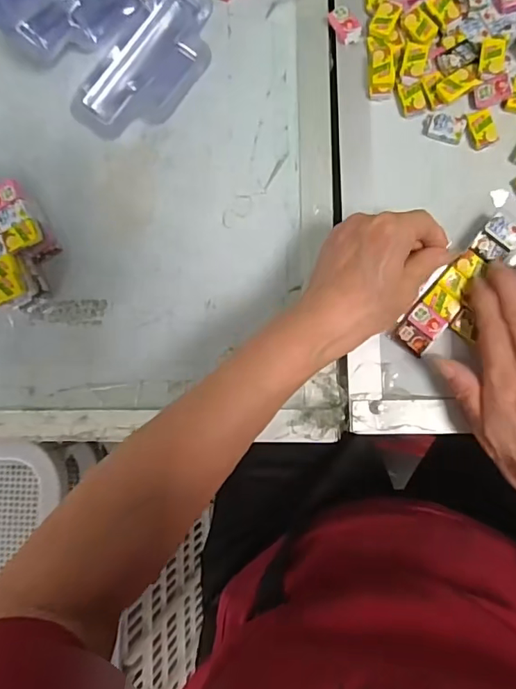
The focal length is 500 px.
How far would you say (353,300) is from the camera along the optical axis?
280mm

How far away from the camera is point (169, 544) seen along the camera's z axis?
0.295m

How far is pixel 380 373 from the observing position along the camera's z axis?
36.3 cm

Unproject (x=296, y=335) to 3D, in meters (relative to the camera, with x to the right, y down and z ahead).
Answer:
(0.023, -0.006, 0.280)

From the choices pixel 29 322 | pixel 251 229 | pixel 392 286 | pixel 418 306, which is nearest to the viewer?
pixel 392 286

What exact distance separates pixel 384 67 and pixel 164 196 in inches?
7.73

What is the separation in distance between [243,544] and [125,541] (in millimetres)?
221

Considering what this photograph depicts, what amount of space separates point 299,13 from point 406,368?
0.295 m

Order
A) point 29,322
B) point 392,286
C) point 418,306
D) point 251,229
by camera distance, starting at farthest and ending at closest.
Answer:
point 29,322 > point 251,229 > point 418,306 > point 392,286

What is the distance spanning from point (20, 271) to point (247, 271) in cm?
17.5

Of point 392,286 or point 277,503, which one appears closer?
point 392,286

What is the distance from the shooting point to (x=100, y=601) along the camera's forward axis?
0.277 meters

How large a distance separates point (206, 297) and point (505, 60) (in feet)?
0.940

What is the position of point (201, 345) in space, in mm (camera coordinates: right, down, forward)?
(-41, 0, 397)

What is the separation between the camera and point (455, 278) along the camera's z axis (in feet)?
1.108

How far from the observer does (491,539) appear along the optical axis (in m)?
0.368

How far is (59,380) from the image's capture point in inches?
16.98

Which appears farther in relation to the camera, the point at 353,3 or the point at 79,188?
the point at 79,188

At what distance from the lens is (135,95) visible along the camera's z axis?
41.1cm

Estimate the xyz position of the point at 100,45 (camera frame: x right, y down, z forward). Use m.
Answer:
(-0.128, -0.249, 0.422)

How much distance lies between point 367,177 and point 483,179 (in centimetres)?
8.5

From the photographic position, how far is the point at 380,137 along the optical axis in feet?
1.195
